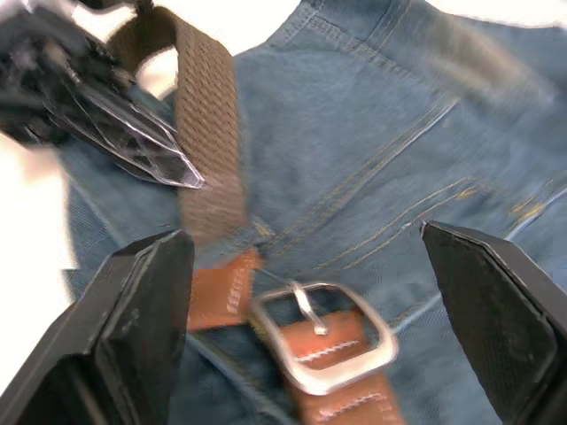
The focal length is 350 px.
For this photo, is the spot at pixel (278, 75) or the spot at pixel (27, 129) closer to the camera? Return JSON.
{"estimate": "spot at pixel (27, 129)"}
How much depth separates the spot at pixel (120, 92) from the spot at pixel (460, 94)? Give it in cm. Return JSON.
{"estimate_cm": 6.9}
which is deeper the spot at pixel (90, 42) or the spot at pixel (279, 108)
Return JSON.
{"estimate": "spot at pixel (279, 108)"}
